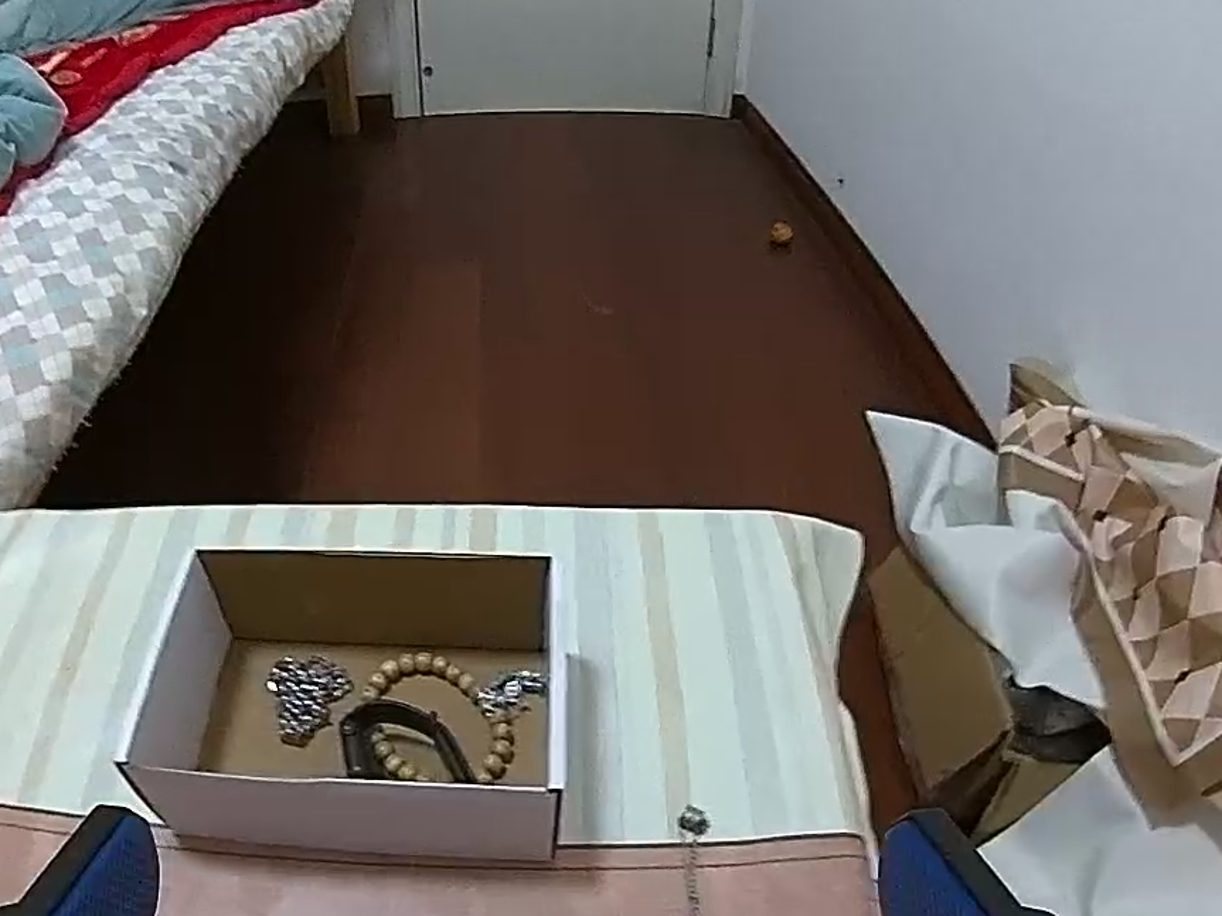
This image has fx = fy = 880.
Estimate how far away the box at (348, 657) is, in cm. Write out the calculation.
True size ≈ 13.8 cm
Edge pixels: (339, 851), (354, 551)
Apparent size = sqrt((354 - 339)^2 + (851 - 551)^2) = 300 px
Depth = focal length * true size / apparent size = 880 * 13.8 / 300 = 40.5 cm
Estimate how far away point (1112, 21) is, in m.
0.681
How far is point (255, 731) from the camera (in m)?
0.414
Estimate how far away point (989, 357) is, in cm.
112.7
